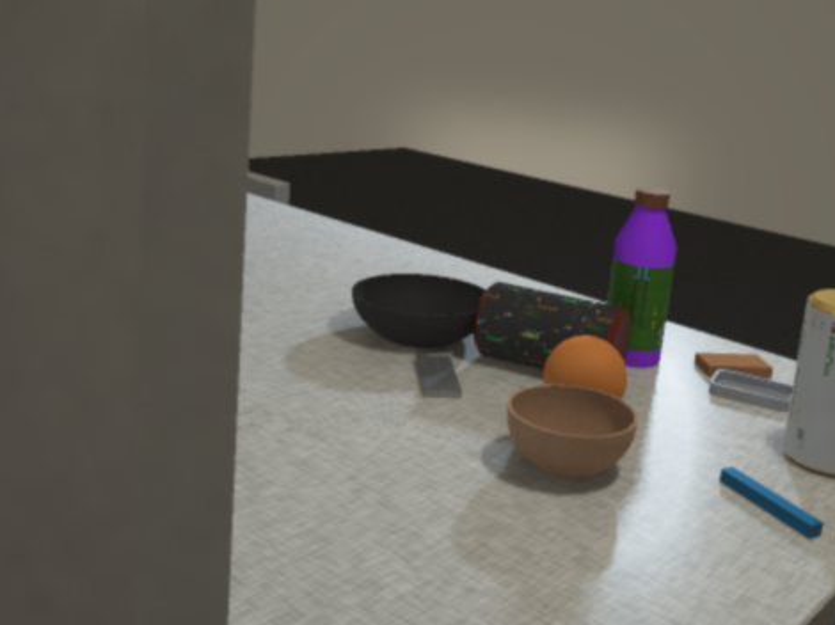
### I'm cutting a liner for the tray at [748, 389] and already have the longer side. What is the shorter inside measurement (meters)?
0.038 m

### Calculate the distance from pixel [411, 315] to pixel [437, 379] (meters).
0.071 m

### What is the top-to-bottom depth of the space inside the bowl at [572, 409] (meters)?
0.035 m

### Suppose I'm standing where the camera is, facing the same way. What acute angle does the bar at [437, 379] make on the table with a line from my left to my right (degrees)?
84 deg

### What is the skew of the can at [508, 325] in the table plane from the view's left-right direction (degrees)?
27 deg

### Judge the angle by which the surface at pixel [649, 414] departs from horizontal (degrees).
0 deg

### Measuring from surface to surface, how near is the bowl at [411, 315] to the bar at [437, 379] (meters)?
0.017 m

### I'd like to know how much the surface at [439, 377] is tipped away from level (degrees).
0 deg

